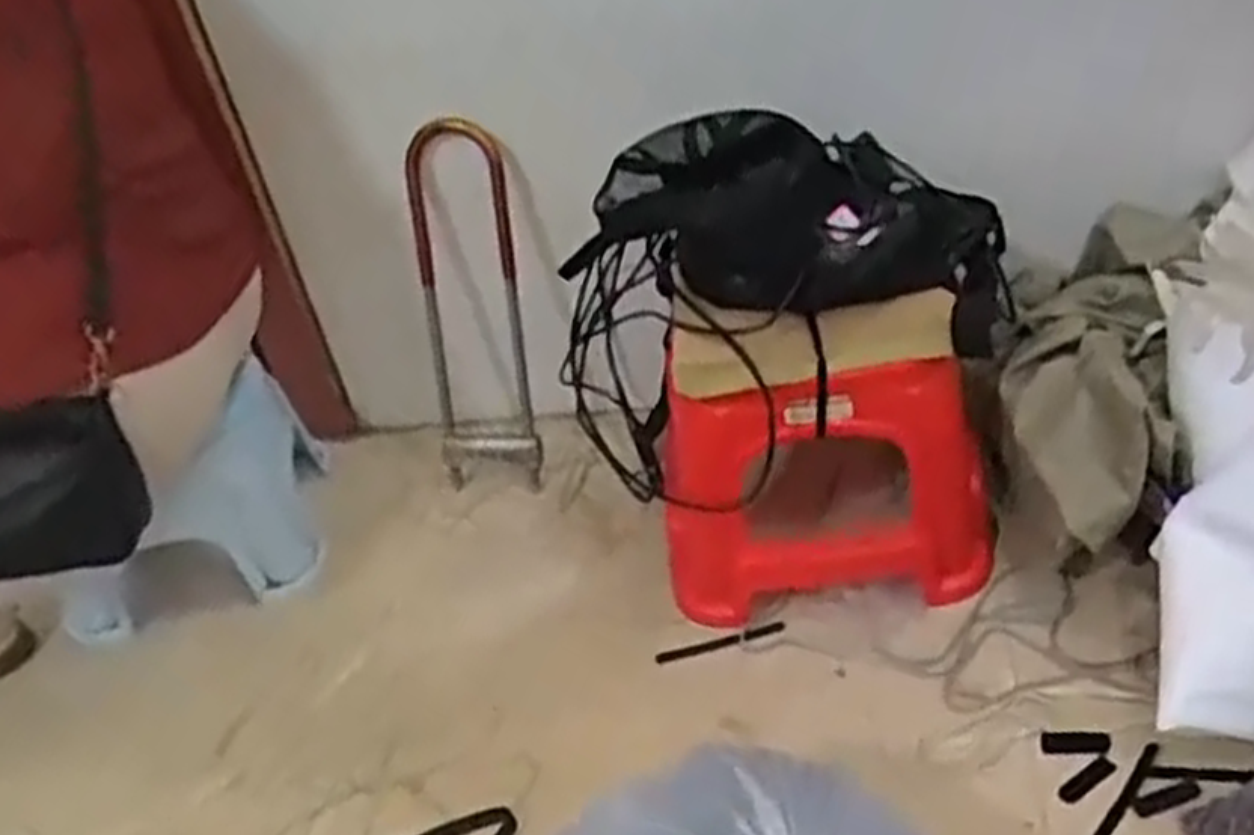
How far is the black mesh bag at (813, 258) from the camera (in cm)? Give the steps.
Endpoints: (575, 413), (1000, 212)
True size ≈ 41.2 cm
Size in the image = √((1000 − 575)² + (413 − 212)²) = 470 px
Focal length ≈ 1210 px
Distance from the camera = focal length × true size ÷ size in the image = 1210 × 41.2 ÷ 470 = 106.1 cm
